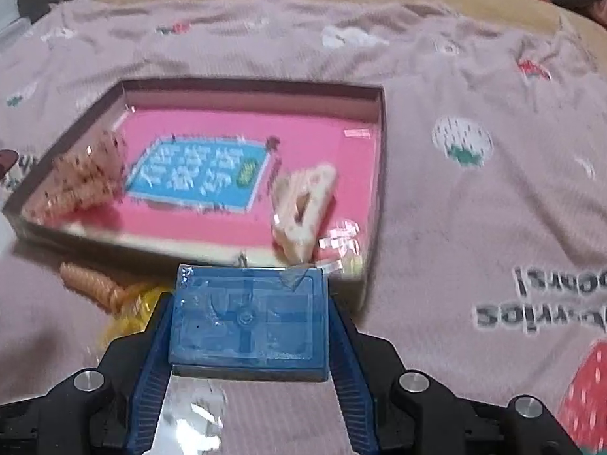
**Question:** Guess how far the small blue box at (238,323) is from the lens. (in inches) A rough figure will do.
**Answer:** 4

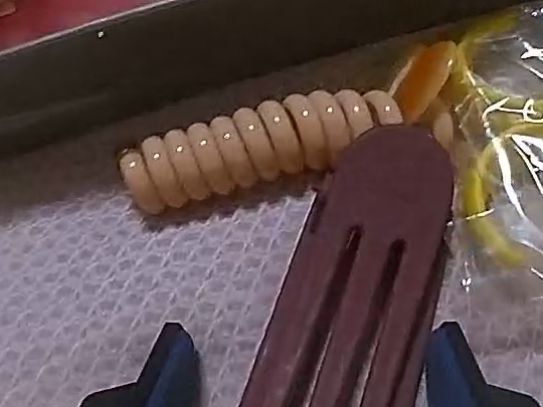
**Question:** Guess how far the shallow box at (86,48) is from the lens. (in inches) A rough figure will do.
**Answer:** 5

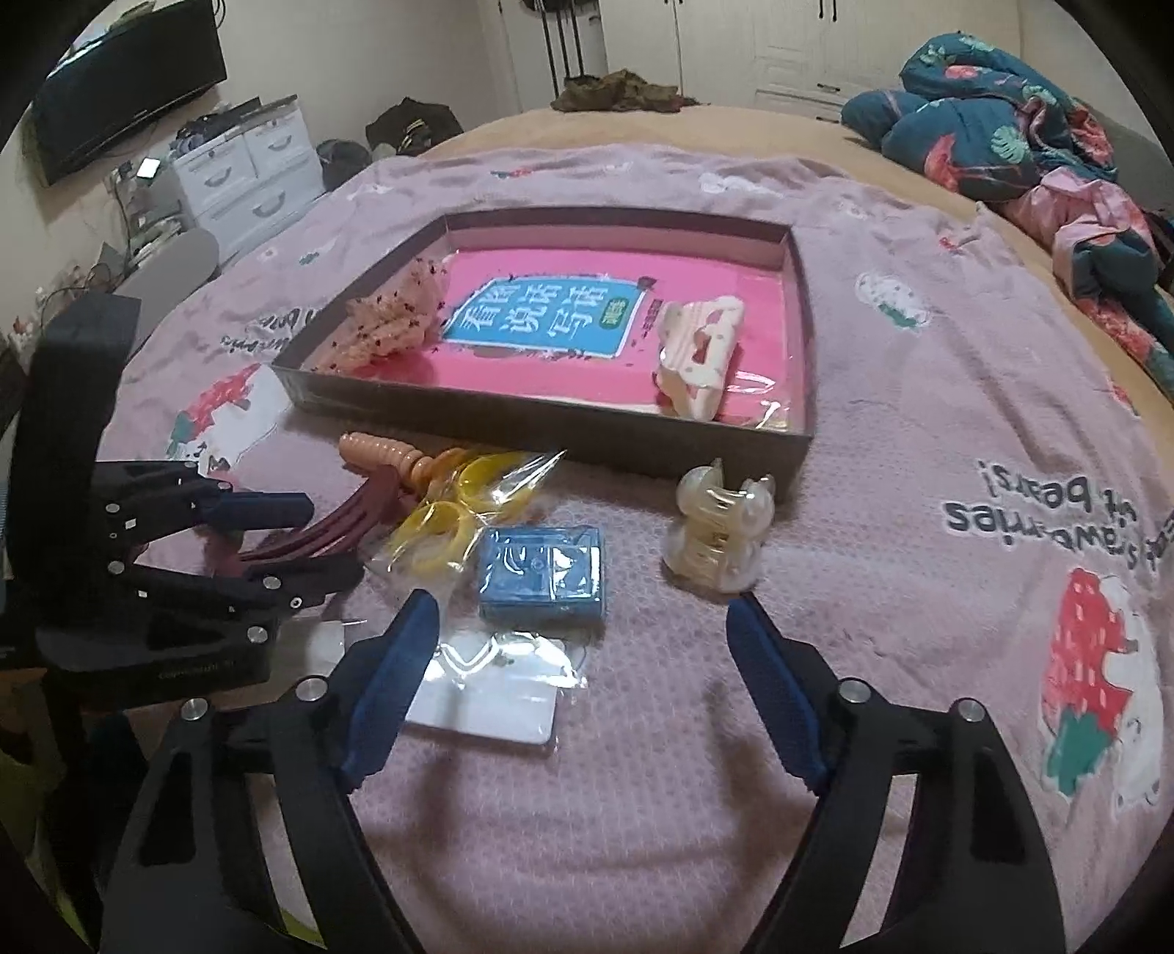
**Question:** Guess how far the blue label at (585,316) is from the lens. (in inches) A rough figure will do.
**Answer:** 11

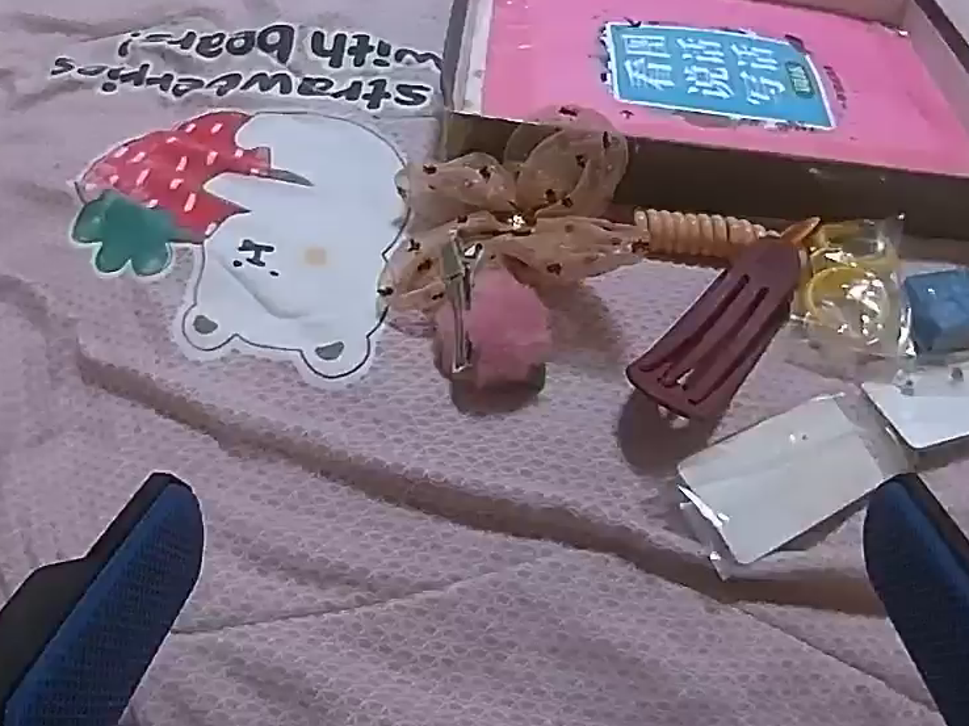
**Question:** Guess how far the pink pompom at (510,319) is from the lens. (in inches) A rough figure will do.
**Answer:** 10

